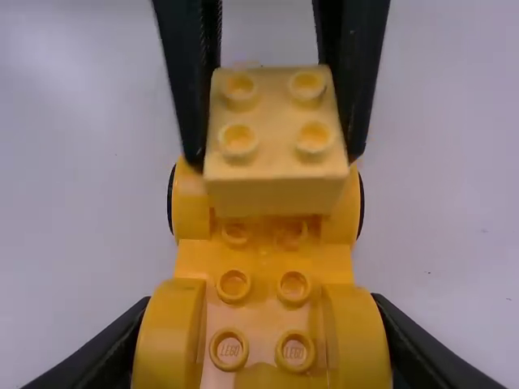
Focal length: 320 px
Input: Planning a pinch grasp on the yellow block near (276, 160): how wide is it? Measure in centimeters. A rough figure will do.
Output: around 3 cm
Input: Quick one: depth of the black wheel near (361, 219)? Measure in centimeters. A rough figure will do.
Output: around 11 cm
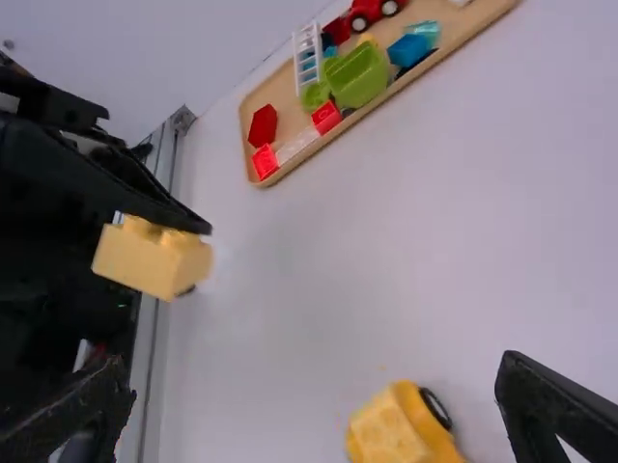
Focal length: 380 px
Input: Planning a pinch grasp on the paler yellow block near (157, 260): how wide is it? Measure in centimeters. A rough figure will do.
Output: around 3 cm
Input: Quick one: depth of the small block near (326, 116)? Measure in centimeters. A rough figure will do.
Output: around 43 cm
